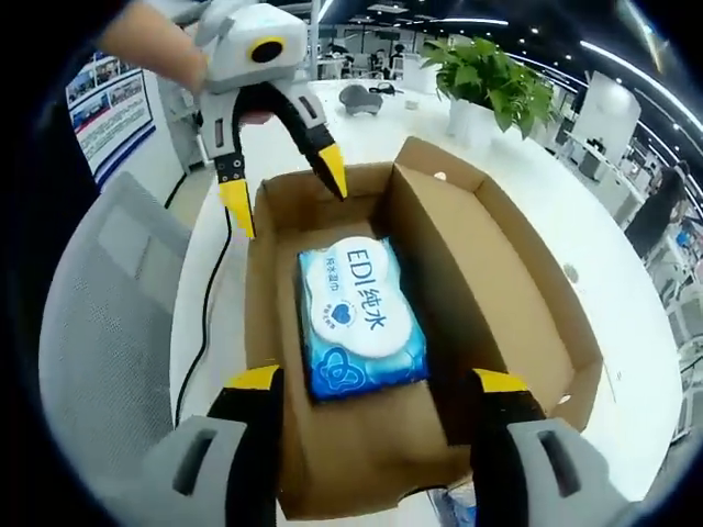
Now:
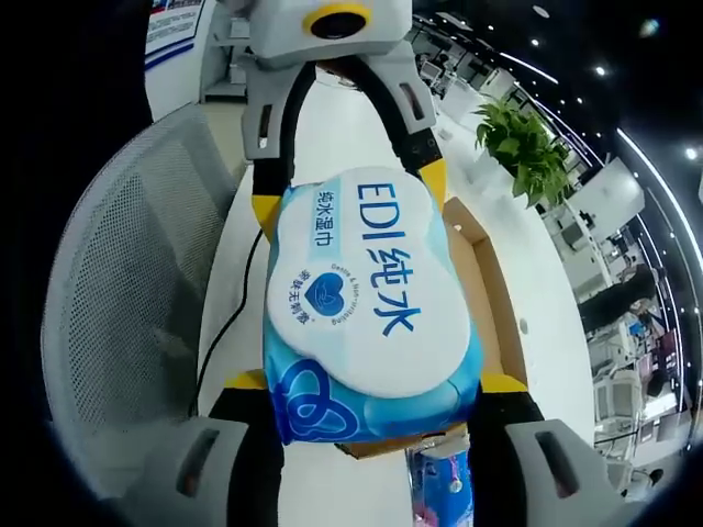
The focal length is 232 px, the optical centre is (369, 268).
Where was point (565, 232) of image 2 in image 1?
[581, 166]
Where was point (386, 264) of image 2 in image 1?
moved
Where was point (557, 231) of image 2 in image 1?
[574, 168]
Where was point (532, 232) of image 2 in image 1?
[543, 167]
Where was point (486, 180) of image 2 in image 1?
[465, 126]
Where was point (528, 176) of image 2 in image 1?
[507, 103]
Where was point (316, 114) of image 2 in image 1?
[266, 135]
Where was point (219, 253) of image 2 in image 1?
[178, 295]
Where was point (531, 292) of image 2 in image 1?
[565, 229]
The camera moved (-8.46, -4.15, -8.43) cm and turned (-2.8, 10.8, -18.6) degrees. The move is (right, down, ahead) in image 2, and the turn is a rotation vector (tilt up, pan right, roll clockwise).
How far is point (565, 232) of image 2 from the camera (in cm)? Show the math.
Match in image 1: (581, 166)
Lens distortion: too large to triangulate
Depth by eye ≈ 314.3 cm
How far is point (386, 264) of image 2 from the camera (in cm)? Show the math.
Match in image 1: it moved, so can't triangulate
Depth by eye ≈ 8.2 cm
